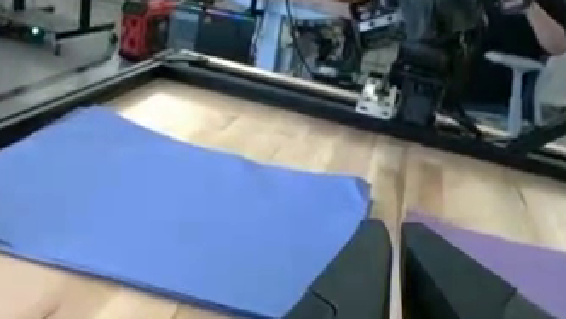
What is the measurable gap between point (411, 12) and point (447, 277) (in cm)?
51.5

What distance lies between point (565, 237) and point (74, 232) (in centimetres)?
47.1

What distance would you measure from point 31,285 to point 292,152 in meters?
0.34

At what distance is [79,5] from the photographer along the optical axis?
13.708ft

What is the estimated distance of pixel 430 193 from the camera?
0.61 meters

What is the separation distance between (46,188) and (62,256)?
9.9 centimetres

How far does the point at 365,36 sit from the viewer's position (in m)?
0.60

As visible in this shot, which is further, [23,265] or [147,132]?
[147,132]

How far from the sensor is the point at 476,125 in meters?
0.77

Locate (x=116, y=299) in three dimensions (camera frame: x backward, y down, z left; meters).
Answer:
(-0.364, 0.089, 0.104)

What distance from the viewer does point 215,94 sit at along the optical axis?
78.9 cm

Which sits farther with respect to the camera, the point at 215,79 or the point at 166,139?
the point at 215,79

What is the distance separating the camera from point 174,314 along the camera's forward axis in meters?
0.36

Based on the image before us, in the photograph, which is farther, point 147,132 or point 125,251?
point 147,132

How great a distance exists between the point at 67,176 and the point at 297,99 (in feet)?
1.22

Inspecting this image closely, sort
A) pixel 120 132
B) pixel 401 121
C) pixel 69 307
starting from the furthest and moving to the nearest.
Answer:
pixel 401 121
pixel 120 132
pixel 69 307

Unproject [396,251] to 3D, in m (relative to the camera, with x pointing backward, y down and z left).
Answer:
(-0.450, 0.076, -0.094)

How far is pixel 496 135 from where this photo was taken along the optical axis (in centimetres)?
75.9

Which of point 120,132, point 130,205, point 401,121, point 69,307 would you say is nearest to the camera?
point 69,307

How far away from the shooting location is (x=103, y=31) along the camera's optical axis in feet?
13.22

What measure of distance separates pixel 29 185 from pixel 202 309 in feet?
0.66

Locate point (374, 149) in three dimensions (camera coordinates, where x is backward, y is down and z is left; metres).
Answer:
(-0.705, -0.013, -0.119)

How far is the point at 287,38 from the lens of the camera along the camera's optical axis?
2415mm
